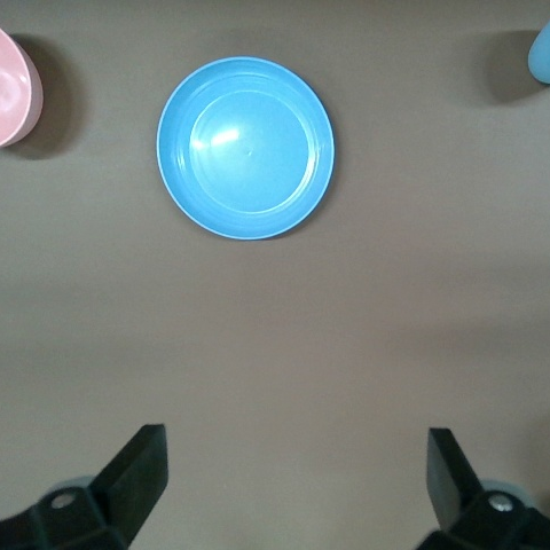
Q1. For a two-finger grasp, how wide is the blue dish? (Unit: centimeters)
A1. 19.8 centimetres.

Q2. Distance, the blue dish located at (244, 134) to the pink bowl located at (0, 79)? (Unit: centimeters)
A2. 27.7 centimetres.

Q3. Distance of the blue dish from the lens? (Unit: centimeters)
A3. 50.8 centimetres.

